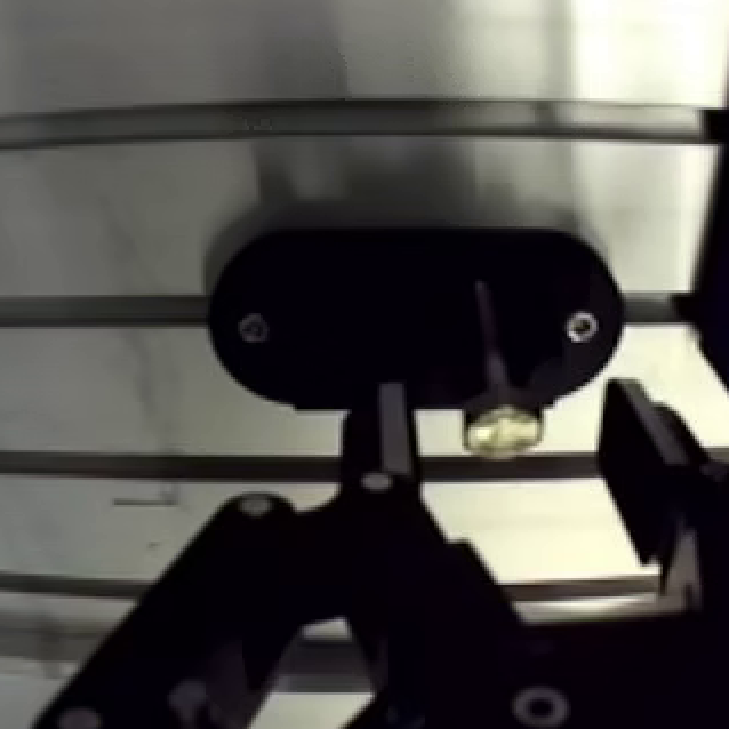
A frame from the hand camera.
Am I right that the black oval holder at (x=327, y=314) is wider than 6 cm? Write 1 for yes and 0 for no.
0
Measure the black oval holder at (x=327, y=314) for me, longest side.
10.3 cm.
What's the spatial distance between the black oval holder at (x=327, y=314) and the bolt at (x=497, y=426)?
5.4 cm.
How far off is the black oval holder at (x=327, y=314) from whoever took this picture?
21.3 cm.
